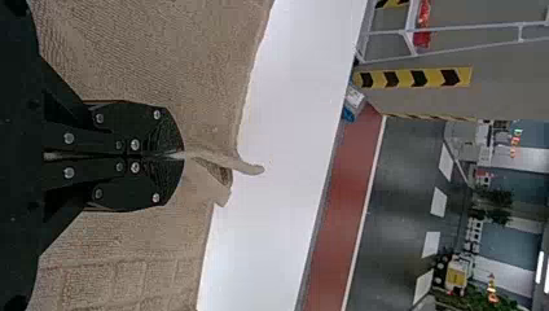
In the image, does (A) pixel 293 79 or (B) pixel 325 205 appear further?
(B) pixel 325 205

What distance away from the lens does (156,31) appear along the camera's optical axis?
0.221 metres

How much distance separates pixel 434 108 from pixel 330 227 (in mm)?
1316

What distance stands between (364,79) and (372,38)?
32.4cm

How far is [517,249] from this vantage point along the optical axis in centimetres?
1117.2

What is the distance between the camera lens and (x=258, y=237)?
0.359 meters

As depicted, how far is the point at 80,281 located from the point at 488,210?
1499.0 centimetres

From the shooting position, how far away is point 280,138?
0.369 meters

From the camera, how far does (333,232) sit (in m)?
2.461

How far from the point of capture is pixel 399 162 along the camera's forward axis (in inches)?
146.51

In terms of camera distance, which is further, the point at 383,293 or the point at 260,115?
the point at 383,293

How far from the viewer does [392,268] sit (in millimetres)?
4075

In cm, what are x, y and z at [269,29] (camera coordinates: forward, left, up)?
(33.2, 1.0, 14.8)

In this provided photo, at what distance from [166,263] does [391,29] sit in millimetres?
2348

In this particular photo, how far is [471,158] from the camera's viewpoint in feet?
23.399

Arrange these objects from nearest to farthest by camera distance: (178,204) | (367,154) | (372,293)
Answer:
1. (178,204)
2. (367,154)
3. (372,293)

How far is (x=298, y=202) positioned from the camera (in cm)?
41.6

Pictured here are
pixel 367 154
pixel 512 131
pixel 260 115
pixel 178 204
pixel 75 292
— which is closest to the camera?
pixel 75 292

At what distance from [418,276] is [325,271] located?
4.275m

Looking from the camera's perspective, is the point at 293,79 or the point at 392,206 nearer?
the point at 293,79

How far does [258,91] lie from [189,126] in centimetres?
10.3

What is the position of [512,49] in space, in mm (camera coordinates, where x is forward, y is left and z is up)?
(1619, -1355, 606)

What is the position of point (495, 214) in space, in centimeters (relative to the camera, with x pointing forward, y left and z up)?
(1176.2, -914.7, -254.2)
